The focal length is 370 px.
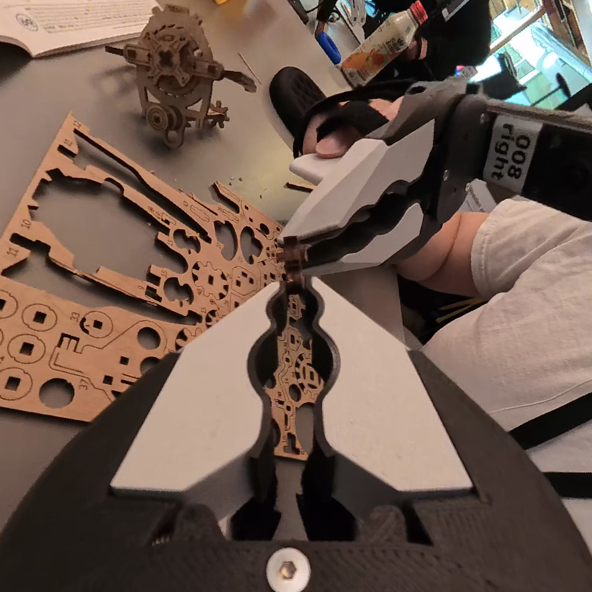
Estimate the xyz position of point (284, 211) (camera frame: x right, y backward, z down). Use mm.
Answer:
(-9, -299, -67)

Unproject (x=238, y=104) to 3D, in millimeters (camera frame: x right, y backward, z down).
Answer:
(-49, -321, -162)

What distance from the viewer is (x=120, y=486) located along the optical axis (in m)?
0.064

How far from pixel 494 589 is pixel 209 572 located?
0.038 meters

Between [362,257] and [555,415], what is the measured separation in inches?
7.99

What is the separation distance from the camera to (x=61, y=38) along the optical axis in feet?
0.644

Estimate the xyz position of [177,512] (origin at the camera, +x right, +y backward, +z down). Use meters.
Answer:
(-0.020, -0.061, 0.037)

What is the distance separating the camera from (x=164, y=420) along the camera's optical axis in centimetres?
7.6

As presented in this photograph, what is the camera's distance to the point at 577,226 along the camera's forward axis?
34.9 centimetres

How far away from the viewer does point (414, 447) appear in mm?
69

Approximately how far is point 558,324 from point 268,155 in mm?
276

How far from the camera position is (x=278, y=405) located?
194 millimetres

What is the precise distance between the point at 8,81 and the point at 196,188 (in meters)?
0.094

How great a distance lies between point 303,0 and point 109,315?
36.79 inches

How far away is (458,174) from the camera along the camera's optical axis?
223 millimetres

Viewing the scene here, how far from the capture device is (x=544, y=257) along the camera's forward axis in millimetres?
347

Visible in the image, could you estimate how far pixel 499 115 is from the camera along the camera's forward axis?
218 mm

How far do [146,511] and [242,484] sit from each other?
17 millimetres
